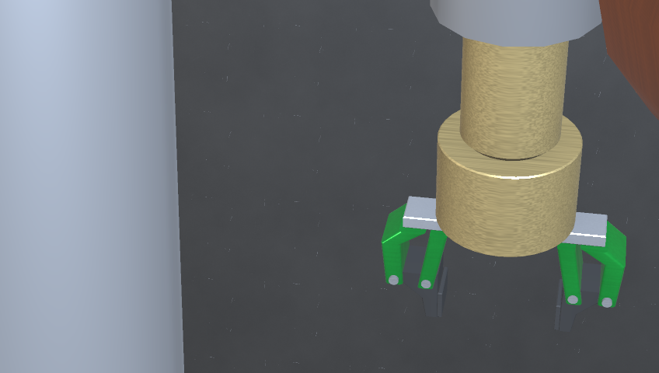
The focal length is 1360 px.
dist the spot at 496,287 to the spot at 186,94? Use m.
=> 0.247 m.
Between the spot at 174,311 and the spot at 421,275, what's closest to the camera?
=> The spot at 174,311.
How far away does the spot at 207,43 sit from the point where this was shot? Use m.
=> 0.890 m.
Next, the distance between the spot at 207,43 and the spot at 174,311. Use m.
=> 0.572 m.
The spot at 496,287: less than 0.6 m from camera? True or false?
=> False.
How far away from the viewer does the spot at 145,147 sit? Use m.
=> 0.306 m.
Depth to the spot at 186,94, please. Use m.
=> 0.904 m.
